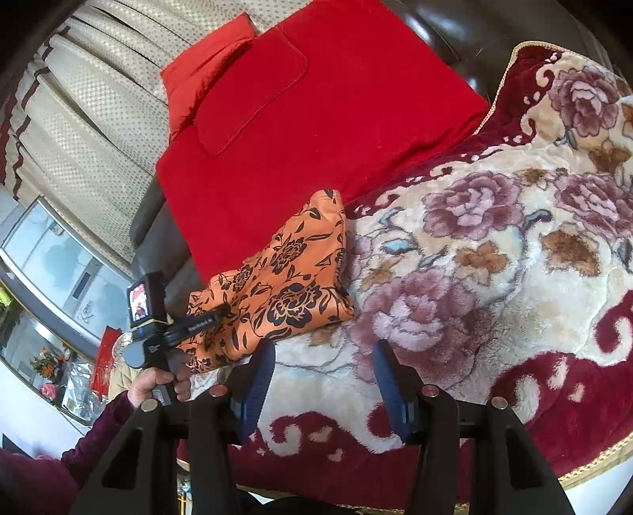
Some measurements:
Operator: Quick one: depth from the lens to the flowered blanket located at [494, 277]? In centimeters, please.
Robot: Around 16.9 cm.
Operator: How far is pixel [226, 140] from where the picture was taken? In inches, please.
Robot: Around 20.0 in.
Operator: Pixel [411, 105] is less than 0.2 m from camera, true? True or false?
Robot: False.
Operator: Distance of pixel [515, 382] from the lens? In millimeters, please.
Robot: Around 117 mm.
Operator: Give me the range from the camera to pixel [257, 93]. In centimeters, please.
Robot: Around 42.7 cm.
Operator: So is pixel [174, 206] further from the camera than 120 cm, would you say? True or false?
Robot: False.
